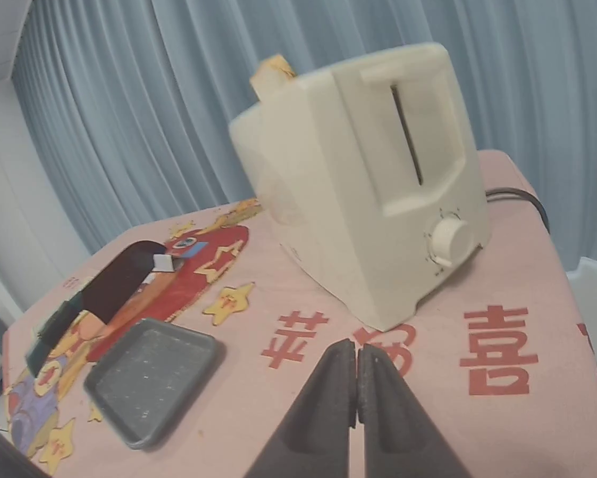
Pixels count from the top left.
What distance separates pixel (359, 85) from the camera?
About 119 millimetres
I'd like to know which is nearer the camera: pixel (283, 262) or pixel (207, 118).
Pixel (283, 262)
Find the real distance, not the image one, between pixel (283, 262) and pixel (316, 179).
About 178 millimetres
